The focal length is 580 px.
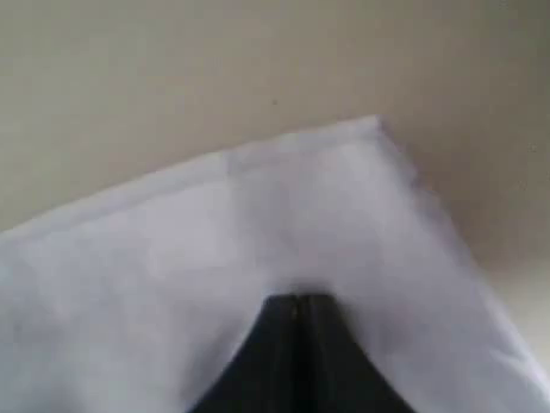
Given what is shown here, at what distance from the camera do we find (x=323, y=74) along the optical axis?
13.5 centimetres

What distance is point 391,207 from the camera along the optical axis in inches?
4.57

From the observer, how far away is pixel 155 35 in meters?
0.144

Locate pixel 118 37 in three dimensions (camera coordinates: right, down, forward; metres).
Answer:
(-0.039, -0.042, 0.145)

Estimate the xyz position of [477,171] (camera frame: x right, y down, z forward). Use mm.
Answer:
(44, -8, 126)

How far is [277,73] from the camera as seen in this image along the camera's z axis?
13.7 centimetres

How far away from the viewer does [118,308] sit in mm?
125

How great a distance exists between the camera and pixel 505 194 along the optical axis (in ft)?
0.408

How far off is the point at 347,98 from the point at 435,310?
0.167 feet

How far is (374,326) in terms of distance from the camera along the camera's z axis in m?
0.116

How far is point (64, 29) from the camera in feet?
0.487

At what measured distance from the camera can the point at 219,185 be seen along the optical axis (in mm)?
122

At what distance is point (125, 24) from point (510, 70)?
9.2 centimetres

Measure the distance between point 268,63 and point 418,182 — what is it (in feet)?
0.149

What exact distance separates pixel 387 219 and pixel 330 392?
4.4 cm

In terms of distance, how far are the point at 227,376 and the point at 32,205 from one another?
0.082 meters

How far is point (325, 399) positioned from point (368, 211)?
0.150ft

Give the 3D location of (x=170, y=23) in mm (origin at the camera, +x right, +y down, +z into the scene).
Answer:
(-25, -45, 143)
